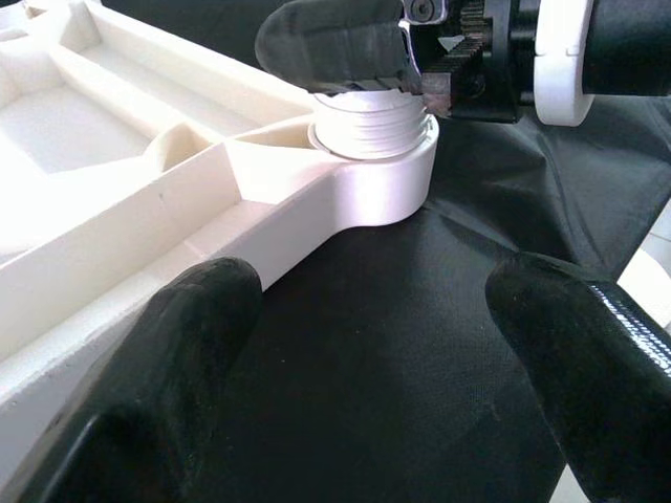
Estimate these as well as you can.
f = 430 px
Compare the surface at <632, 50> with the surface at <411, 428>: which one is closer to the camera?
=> The surface at <632, 50>.
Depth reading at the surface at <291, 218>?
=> 16.1 cm.
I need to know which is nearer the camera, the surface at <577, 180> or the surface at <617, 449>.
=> The surface at <617, 449>.
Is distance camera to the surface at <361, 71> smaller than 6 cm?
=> No.
